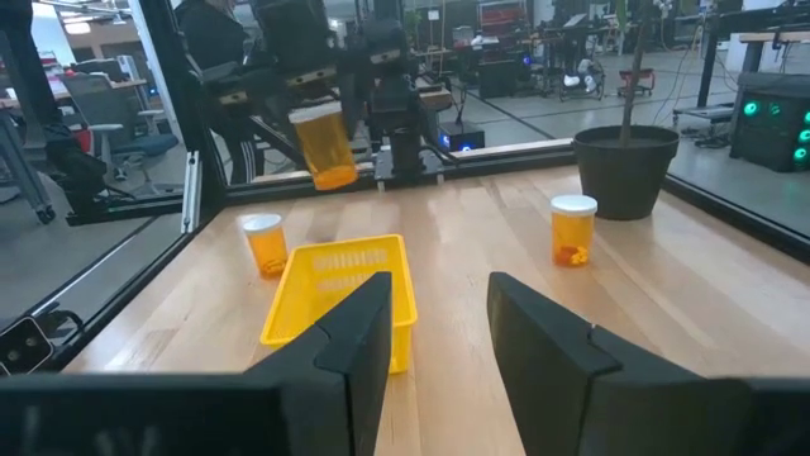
If something struck the white cap @ (570, 204) on its right as seen in the photo, would the white cap @ (570, 204) move toward the edge or the middle of the frame?
Answer: the middle
If a printed copy of the photo were rotated by 180 degrees twice, where would the white cap @ (570, 204) be, right or left?
Answer: right
